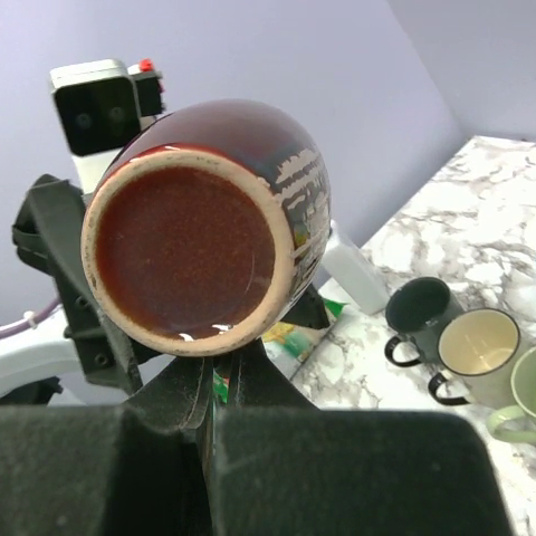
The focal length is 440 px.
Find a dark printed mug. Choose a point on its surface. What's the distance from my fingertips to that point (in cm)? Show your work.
Where the fingertips would meet: pixel (229, 328), depth ≈ 14.9 cm
Dark printed mug: pixel (206, 223), depth ≈ 8.8 cm
Forward = object depth - fingertip depth = 8.8 - 14.9 = -6.1 cm
Right of the fingertips ≈ -0.2 cm
Down from the fingertips ≈ -2.9 cm
Straight-line distance = √(forward² + right² + down²) = √((-6.1)² + (-0.2)² + (-2.9)²) = 6.8 cm
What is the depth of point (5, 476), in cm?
3.1
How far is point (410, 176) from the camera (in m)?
0.899
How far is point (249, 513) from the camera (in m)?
0.029
